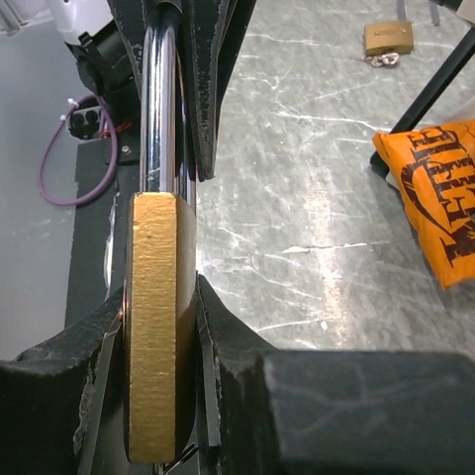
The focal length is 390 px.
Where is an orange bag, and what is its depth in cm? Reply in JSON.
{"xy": [438, 165], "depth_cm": 36.6}
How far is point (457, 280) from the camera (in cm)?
34.6
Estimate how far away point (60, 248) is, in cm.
50.3
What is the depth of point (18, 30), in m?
0.73
